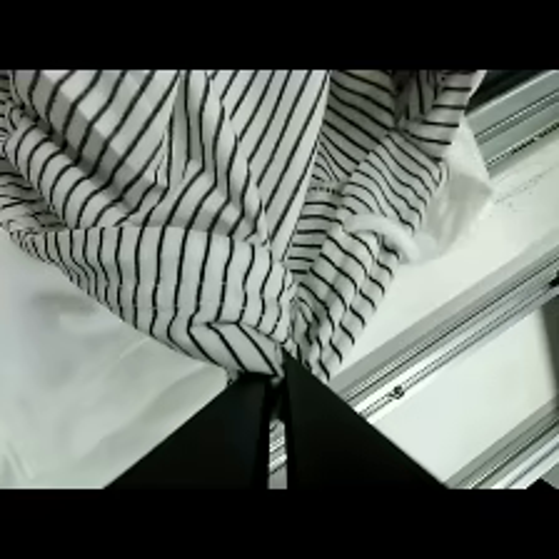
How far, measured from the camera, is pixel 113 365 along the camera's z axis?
11.72 inches

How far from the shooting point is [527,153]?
1.241ft

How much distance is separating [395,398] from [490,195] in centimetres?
13.8

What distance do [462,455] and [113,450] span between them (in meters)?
0.245

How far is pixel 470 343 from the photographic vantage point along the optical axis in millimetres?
389

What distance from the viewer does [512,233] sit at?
1.264ft

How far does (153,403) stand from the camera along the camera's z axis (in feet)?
1.025

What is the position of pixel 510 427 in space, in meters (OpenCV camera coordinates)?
(0.179, 0.100, 0.431)

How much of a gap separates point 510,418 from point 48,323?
324mm

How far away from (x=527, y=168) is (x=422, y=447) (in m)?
0.194

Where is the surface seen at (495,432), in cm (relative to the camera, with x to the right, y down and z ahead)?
(16.6, 10.3, 42.6)

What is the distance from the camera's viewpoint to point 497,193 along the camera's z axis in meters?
0.373

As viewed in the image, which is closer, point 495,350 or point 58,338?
point 58,338

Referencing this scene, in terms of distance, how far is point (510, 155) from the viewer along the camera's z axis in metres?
0.374

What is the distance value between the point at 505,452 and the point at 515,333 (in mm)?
94

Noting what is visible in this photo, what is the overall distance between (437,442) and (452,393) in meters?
0.037

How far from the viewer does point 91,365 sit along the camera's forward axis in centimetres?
29.3

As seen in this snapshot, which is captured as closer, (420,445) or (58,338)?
(58,338)

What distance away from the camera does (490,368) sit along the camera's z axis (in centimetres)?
40.5

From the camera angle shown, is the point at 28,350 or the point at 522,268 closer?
the point at 28,350

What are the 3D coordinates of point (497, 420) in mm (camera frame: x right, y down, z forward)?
(167, 93, 423)
